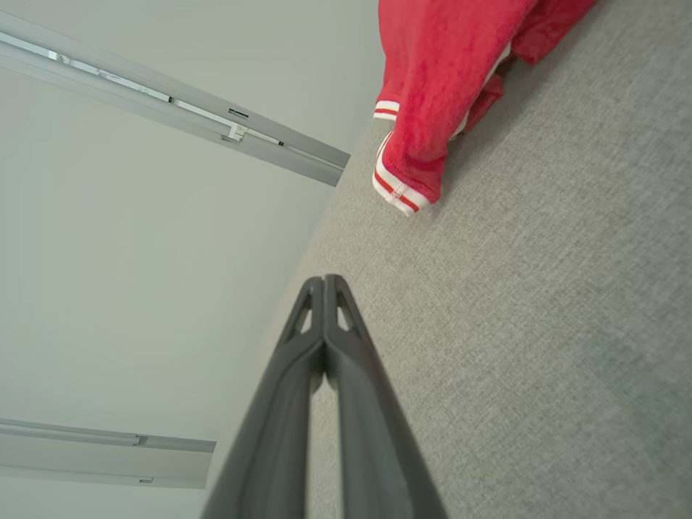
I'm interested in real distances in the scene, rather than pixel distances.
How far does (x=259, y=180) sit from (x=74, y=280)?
0.469 metres

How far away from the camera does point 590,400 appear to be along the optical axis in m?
0.137

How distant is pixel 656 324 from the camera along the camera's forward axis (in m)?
0.127

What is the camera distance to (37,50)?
19.63 inches

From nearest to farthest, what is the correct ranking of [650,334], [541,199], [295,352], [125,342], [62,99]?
[295,352] → [650,334] → [541,199] → [62,99] → [125,342]

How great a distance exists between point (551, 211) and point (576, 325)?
0.052 metres

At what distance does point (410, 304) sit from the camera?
0.234m

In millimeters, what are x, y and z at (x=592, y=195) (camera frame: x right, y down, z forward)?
(102, -27, 156)

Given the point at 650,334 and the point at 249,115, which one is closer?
the point at 650,334

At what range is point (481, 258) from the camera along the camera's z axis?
196 mm

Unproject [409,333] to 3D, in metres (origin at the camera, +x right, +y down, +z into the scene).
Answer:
(0.039, 0.046, 0.227)

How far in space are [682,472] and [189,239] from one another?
775 mm

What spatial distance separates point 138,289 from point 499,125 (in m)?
0.806

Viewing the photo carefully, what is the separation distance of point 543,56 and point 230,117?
22.01 inches

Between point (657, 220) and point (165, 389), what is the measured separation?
1.110 meters

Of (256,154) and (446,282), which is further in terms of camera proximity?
(256,154)

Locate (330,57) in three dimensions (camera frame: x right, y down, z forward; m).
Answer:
(-0.028, -0.351, 0.613)

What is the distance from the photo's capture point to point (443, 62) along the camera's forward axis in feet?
0.606

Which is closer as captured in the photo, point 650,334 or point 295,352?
point 295,352

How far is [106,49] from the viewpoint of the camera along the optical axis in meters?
0.533

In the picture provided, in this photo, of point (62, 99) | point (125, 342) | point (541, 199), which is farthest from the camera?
point (125, 342)

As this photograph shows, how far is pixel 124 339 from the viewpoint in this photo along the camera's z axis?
83.8 cm

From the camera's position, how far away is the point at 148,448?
42.23 inches
